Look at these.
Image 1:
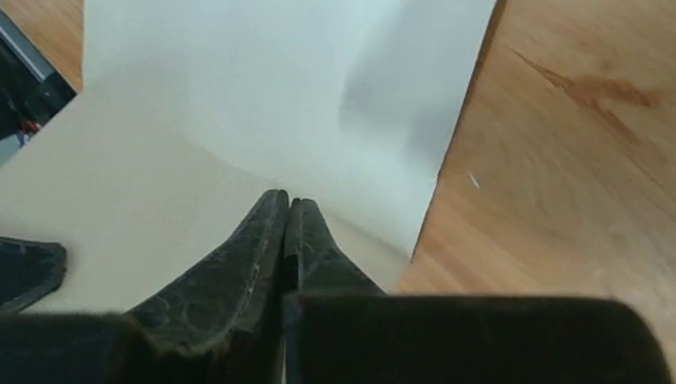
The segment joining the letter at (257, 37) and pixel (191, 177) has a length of 7 centimetres.
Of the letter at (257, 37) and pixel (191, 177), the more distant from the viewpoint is pixel (191, 177).
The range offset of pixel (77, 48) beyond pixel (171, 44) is 11 centimetres.
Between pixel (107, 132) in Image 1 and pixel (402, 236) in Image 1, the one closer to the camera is pixel (402, 236) in Image 1.
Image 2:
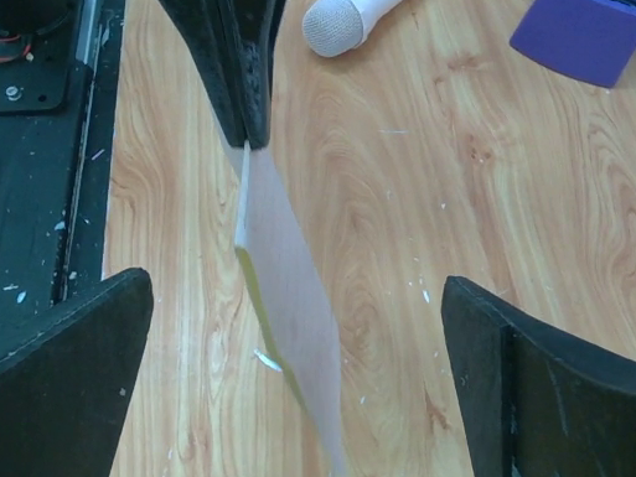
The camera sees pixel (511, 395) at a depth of 9 centimetres.
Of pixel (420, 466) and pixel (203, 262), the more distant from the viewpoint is pixel (203, 262).
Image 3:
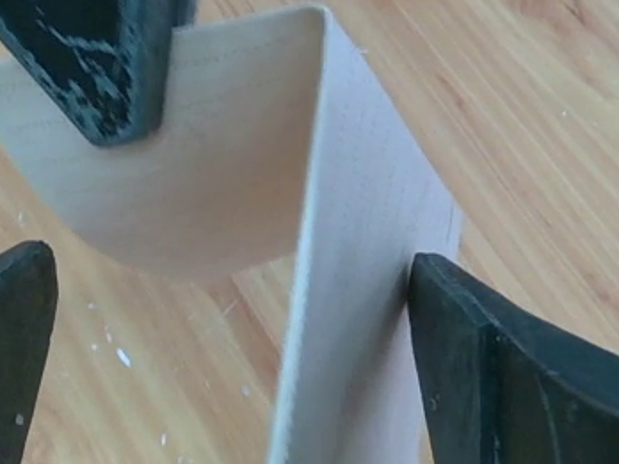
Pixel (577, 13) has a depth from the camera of 49 centimetres.
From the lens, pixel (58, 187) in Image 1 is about 21 centimetres away.
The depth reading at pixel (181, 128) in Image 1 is 23 centimetres.
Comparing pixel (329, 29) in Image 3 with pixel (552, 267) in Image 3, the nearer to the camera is pixel (329, 29) in Image 3.
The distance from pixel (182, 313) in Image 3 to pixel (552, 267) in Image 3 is 19 centimetres.
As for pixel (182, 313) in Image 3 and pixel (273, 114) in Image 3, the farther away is pixel (182, 313) in Image 3.
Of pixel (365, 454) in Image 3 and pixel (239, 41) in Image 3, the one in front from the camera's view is pixel (239, 41) in Image 3.
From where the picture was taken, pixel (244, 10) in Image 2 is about 11 centimetres away.
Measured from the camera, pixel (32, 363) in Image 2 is 9 centimetres away.
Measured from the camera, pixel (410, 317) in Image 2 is 34 centimetres away.
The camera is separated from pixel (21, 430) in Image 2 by 8 centimetres.
